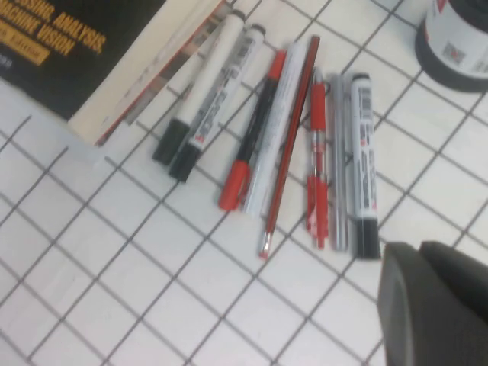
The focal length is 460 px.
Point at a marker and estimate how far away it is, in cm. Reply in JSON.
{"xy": [187, 158], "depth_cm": 36.0}
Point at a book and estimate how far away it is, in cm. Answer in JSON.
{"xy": [84, 57], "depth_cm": 33.1}
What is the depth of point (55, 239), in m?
0.371
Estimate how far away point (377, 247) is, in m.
0.328
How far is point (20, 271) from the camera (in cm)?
36.9
